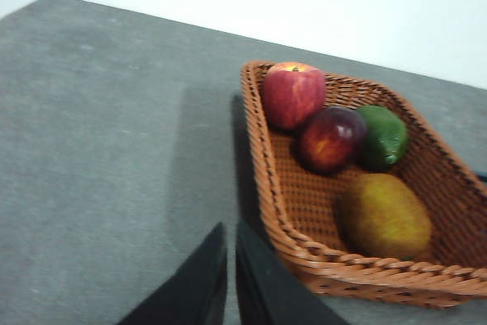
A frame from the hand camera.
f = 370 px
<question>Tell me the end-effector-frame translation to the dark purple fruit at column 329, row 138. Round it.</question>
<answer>Measured from the fingertips in the gripper's own frame, the dark purple fruit at column 329, row 138 lies 9 centimeters right, 4 centimeters down and 20 centimeters forward.</answer>
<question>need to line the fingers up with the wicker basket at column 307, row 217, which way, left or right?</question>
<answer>Confirmed: right.</answer>
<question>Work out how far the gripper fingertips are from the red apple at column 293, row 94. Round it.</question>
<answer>That's about 26 centimeters.</answer>
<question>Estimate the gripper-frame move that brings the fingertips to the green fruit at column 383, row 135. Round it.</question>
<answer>The fingertips will meet the green fruit at column 383, row 135 after a gripper-frame move of 14 centimeters right, 5 centimeters down and 23 centimeters forward.</answer>
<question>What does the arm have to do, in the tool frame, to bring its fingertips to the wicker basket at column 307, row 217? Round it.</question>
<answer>In gripper coordinates, the offset from the fingertips to the wicker basket at column 307, row 217 is 6 centimeters right, 9 centimeters down and 16 centimeters forward.</answer>
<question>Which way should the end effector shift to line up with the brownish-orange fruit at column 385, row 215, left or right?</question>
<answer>That's right.</answer>
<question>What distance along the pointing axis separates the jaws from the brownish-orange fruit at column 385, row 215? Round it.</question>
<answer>It's 12 centimeters.</answer>
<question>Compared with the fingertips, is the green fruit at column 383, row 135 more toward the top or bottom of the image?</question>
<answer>The green fruit at column 383, row 135 is nearer the top of the image than the fingertips.</answer>
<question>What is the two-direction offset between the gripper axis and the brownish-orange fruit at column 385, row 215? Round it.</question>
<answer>In the gripper frame, pointing the fingers straight at the brownish-orange fruit at column 385, row 215 calls for a shift of 11 centimeters right and 7 centimeters down.</answer>
